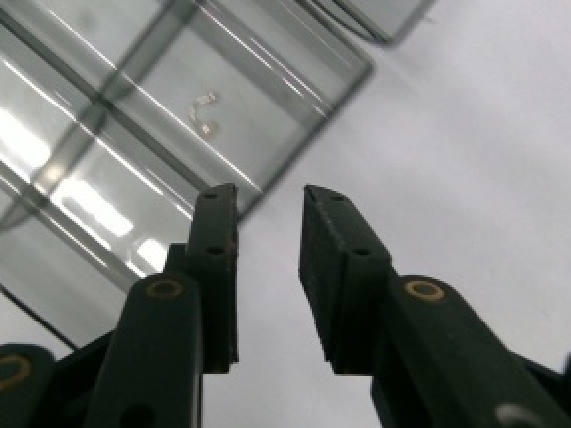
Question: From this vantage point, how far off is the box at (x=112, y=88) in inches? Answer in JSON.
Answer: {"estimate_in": 6.2}

